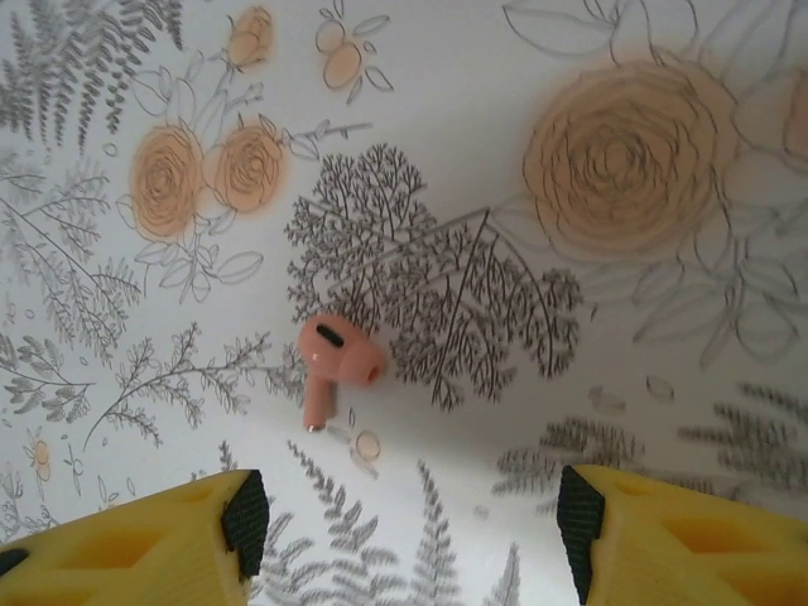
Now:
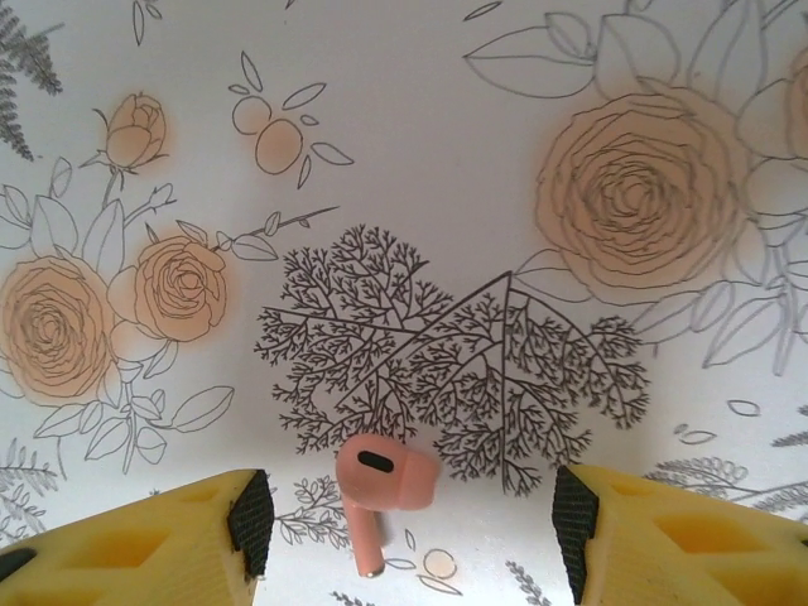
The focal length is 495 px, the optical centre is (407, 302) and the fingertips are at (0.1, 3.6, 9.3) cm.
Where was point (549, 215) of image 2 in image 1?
[535, 164]
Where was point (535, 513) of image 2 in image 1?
[452, 429]
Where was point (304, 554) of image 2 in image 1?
[276, 405]
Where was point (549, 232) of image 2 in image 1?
[531, 180]
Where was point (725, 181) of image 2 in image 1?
[707, 163]
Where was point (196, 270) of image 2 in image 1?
[261, 157]
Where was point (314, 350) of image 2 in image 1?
[324, 240]
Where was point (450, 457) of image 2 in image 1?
[398, 357]
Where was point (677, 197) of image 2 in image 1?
[655, 171]
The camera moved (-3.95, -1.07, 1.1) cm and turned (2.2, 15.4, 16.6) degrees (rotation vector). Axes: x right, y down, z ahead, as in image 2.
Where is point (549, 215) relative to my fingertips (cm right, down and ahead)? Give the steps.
Same point in image 1: (535, 164)
Lens distortion: small
With the camera's turn undone = (535, 164) rotated by (-2.2, -15.4, -16.6) degrees = (360, 176)
Disparity in x = 360 - 549 = -189 px
Pixels from centre = 360 - 407 = -47 px
Depth = (focal length × move right - pixels from centre × move ahead) / disparity = (495 × (-3.95) - (-47) × 1.1) / (-189) = (-1955.25 - (-51.7)) / (-189) = -1903.55 / (-189) = 10.1 cm
Right of the camera = (x - centre x) × depth / focal length = (549 - 407) × 10.1 / 495 = 2.9 cm
Down from the camera = (y - centre y) × depth / focal length = (215 - 302) × 10.1 / 495 = -1.8 cm
Offset = (right, down, depth) - fingertips = (2.9, -1.8, 10.1) - (0.1, 3.6, 9.3) = (2.8, -5.4, 0.8) cm
Is that point where the fingertips would close? no
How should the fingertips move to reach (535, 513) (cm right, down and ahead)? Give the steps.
Same point in image 1: (452, 429)
Lens distortion: small
With the camera's turn undone = (452, 429) rotated by (-2.2, -15.4, -16.6) degrees = (358, 450)
Disparity in x = 358 - 535 = -177 px
Pixels from centre = 358 - 407 = -49 px
Depth = (focal length × move right - pixels from centre × move ahead) / disparity = (495 × (-3.95) - (-49) × 1.1) / (-177) = (-1955.25 - (-53.9)) / (-177) = -1901.35 / (-177) = 10.7 cm
Right of the camera = (x - centre x) × depth / focal length = (535 - 407) × 10.7 / 495 = 2.8 cm
Down from the camera = (y - centre y) × depth / focal length = (513 - 302) × 10.7 / 495 = 4.6 cm
Offset = (right, down, depth) - fingertips = (2.8, 4.6, 10.7) - (0.1, 3.6, 9.3) = (2.7, 1.0, 1.4) cm
Is that point where the fingertips would close? maybe
